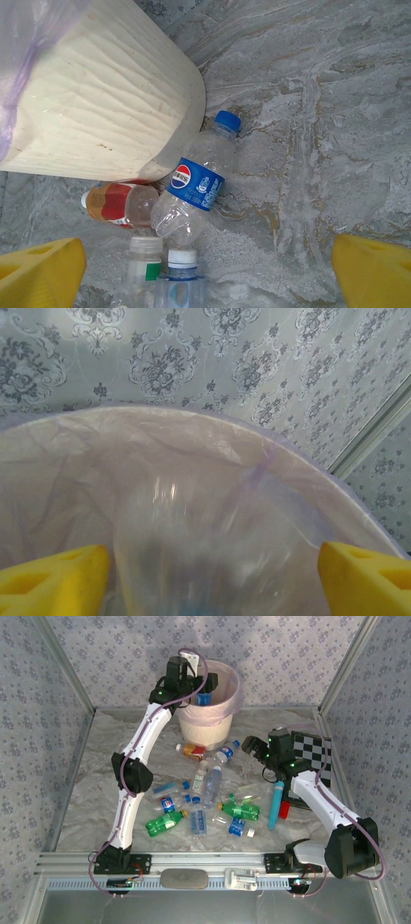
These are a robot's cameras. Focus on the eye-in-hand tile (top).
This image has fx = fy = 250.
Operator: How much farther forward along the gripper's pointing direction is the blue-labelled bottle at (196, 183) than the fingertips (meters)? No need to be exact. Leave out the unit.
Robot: 0.16
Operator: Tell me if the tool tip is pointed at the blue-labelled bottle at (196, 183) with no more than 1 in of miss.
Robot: Nope.
